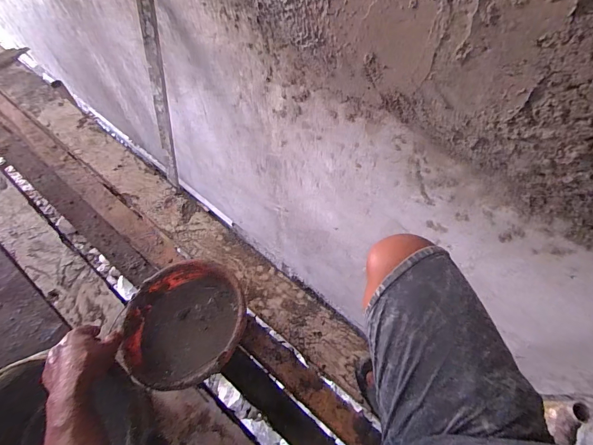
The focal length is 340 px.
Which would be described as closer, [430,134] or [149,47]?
[430,134]

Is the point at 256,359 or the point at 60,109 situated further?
the point at 60,109

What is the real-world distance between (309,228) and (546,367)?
3.451 feet

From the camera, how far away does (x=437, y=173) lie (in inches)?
33.12

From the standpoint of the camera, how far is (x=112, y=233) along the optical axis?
0.921 m

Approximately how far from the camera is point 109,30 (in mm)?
1668

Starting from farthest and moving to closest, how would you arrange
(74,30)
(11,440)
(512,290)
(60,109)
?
(74,30) → (60,109) → (512,290) → (11,440)

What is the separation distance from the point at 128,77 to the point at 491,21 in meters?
1.863

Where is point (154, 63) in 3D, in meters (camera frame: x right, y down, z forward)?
(-0.552, -0.619, 1.312)

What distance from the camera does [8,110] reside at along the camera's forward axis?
3.803ft

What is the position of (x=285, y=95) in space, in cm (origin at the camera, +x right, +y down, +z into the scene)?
(-3.2, -38.9, 103.3)

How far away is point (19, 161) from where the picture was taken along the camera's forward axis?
100.6cm

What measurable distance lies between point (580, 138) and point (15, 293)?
1.269m

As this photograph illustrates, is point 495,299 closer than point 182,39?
Yes

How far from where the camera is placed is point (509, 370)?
44.3cm

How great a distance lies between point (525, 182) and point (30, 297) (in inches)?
46.53

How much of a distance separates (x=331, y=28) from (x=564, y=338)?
3.500 ft

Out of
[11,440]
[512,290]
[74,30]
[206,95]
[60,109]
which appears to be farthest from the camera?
[74,30]

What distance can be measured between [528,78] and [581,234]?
0.366m

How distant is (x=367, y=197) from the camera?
113.7cm

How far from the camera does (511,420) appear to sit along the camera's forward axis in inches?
17.00

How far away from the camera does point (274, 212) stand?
1835 millimetres

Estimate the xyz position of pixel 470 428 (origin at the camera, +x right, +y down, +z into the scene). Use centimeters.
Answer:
(22.3, 26.4, 43.3)
